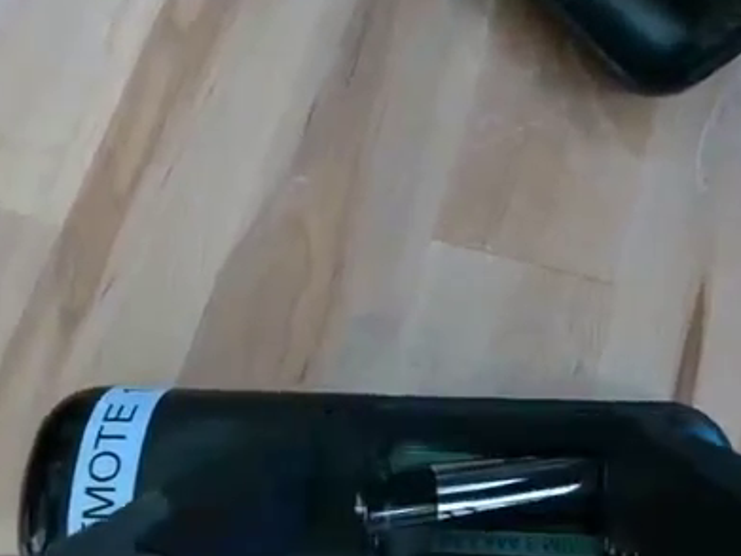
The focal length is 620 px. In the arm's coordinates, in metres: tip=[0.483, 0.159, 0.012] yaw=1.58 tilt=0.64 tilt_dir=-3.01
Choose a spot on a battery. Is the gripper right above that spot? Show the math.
Battery: at (474, 498)
Where the gripper would land: (472, 438)
Error right in the picture ~ 0.001 m
Error up in the picture ~ -0.010 m
Picture right, in the arm's axes = (cos(yaw), sin(yaw)) = (cos(1.58), sin(1.58)) = (-0.009, 1.000)
Picture up, in the arm's axes = (-sin(yaw), cos(yaw)) = (-1.000, -0.009)
Move = error right * picture right + error up * picture up = 0.001 * (-0.009, 1.000) + (-0.010) * (-1.000, -0.009) = (0.010, 0.001) m
New position = tip + move = (0.483, 0.159) + (0.010, 0.001) = (0.493, 0.160) m
Length of the move = sqrt(0.010**2 + 0.001**2) = 0.010 m
Lined up (within 0.02 m)? 0.010 < 0.02, so yes
